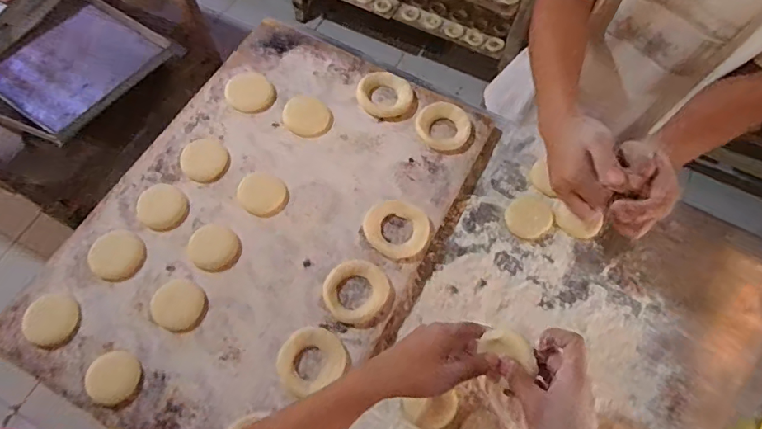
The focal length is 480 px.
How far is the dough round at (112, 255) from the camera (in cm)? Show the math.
Edge pixels: (87, 255), (146, 255)
Actual size ≈ 7.6 cm
Apparent size = 146 − 87 = 59 px
Distance from the camera = focal length × actual size ÷ apparent size = 480 × 7.6 ÷ 59 = 61.8 cm
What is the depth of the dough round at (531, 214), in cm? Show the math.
Edge pixels: (503, 216), (553, 216)
Actual size ≈ 7.1 cm
Apparent size = 553 − 503 = 50 px
Distance from the camera = focal length × actual size ÷ apparent size = 480 × 7.1 ÷ 50 = 68.2 cm
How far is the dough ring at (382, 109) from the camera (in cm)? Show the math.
Edge pixels: (355, 94), (414, 94)
Actual size ≈ 9.0 cm
Apparent size = 414 − 355 = 59 px
Distance from the camera = focal length × actual size ÷ apparent size = 480 × 9.0 ÷ 59 = 73.2 cm
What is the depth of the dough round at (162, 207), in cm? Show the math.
Edge pixels: (135, 207), (189, 207)
Actual size ≈ 7.3 cm
Apparent size = 189 − 135 = 54 px
Distance from the camera = focal length × actual size ÷ apparent size = 480 × 7.3 ÷ 54 = 64.9 cm
